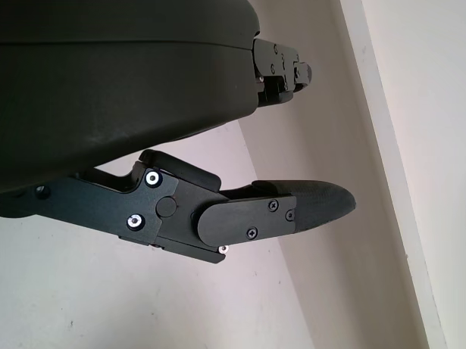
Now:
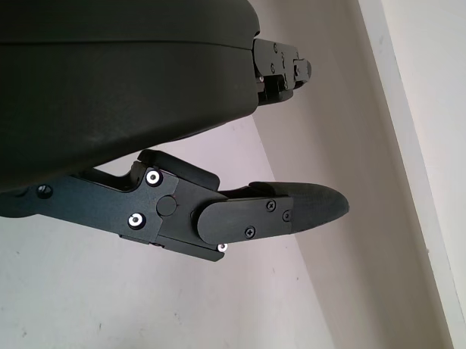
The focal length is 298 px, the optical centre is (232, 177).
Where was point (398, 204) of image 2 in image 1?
[378, 210]
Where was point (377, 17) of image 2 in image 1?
[360, 26]
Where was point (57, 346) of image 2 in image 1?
[26, 344]
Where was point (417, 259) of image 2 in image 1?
[397, 264]
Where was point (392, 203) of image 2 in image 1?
[373, 209]
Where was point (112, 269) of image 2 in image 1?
[88, 266]
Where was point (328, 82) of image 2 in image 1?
[313, 89]
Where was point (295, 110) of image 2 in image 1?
[280, 115]
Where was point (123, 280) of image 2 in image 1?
[100, 278]
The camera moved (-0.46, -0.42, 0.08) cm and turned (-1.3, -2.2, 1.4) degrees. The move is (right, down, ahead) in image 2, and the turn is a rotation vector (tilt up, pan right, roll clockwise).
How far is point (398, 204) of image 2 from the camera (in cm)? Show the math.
Match in image 1: (378, 210)
Lens distortion: small
With the camera's turn undone = (378, 210) rotated by (1.3, 2.2, -1.4) degrees = (393, 200)
Shift in x = 393 − 398 = -5 px, too small to triangulate
Depth by eye ≈ 31.4 cm
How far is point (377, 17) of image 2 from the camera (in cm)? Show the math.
Match in image 1: (360, 26)
Lens distortion: small
With the camera's turn undone = (360, 26) rotated by (1.3, 2.2, -1.4) degrees = (371, 11)
Shift in x = 371 − 377 = -6 px, too small to triangulate
Depth by eye ≈ 25.2 cm
